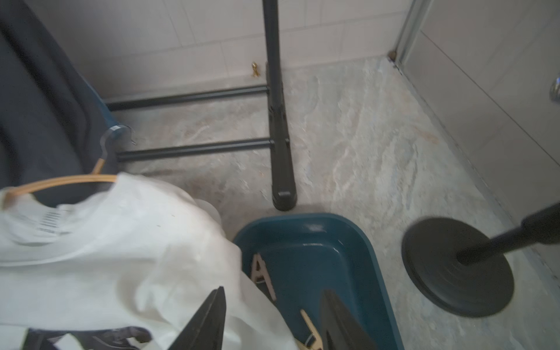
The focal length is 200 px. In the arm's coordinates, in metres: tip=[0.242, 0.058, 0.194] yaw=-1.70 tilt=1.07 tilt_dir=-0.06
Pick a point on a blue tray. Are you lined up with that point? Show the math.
Blue tray: pixel (348, 243)
Where the gripper would land if lowered straight down: (288, 317)
Gap right in the picture ≈ 0.080 m
Gap up in the picture ≈ 0.075 m
Picture right, in the arm's axes = (cos(yaw), sin(yaw)) = (cos(-1.70), sin(-1.70)) = (-0.129, -0.992)
Picture up, in the arm's axes = (-sin(yaw), cos(yaw)) = (0.992, -0.129)
Move = gap right × picture right + gap up × picture up = 0.080 × (-0.129, -0.992) + 0.075 × (0.992, -0.129) = (0.064, -0.089) m
Target = tip + move = (0.242, 0.058) + (0.064, -0.089) = (0.306, -0.031) m
Distance to move = √(0.064² + (-0.089)²) = 0.110 m
Lined up (within 0.02 m)? 0.110 ≥ 0.02, so no
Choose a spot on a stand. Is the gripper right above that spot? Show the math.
Stand: pixel (457, 267)
Where the gripper would land if lowered straight down: (288, 317)
Gap right in the picture ≈ 0.208 m
Gap up in the picture ≈ 0.050 m
Picture right, in the arm's axes = (cos(yaw), sin(yaw)) = (cos(-1.70), sin(-1.70)) = (-0.129, -0.992)
Picture up, in the arm's axes = (-sin(yaw), cos(yaw)) = (0.992, -0.129)
Move = gap right × picture right + gap up × picture up = 0.208 × (-0.129, -0.992) + 0.050 × (0.992, -0.129) = (0.023, -0.213) m
Target = tip + move = (0.242, 0.058) + (0.023, -0.213) = (0.265, -0.155) m
Distance to move = √(0.023² + (-0.213)²) = 0.214 m
Lined up (within 0.02 m)? 0.214 ≥ 0.02, so no
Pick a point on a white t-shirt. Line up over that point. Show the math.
White t-shirt: pixel (105, 243)
Where the gripper would land if lowered straight down: (288, 317)
Gap right in the picture ≈ -0.179 m
Gap up in the picture ≈ 0.053 m
Picture right, in the arm's axes = (cos(yaw), sin(yaw)) = (cos(-1.70), sin(-1.70)) = (-0.129, -0.992)
Picture up, in the arm's axes = (-sin(yaw), cos(yaw)) = (0.992, -0.129)
Move = gap right × picture right + gap up × picture up = -0.179 × (-0.129, -0.992) + 0.053 × (0.992, -0.129) = (0.076, 0.171) m
Target = tip + move = (0.242, 0.058) + (0.076, 0.171) = (0.318, 0.229) m
Distance to move = √(0.076² + 0.171²) = 0.187 m
Lined up before the move (within 0.02 m)? 0.187 ≥ 0.02, so no
